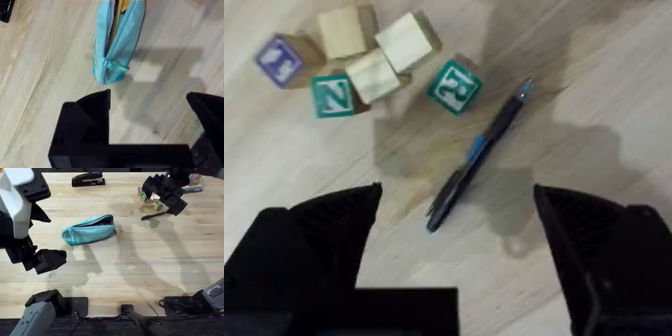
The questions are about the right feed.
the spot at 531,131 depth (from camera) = 260 mm.
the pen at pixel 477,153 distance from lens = 262 mm.
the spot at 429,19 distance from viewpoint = 251 mm.
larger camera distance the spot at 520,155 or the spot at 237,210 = The spot at 237,210.
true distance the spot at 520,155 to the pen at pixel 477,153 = 34 mm.
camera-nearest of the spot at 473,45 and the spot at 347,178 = The spot at 473,45.
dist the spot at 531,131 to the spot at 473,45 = 78 mm.
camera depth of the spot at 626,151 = 253 mm.
